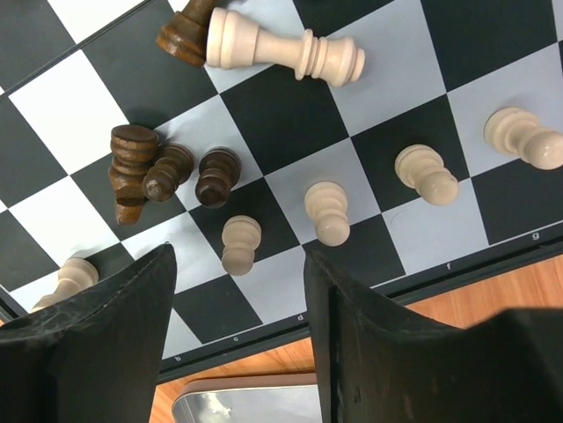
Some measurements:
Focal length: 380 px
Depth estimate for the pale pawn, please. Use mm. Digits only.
141
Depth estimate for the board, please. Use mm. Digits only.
137
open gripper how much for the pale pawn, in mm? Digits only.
15
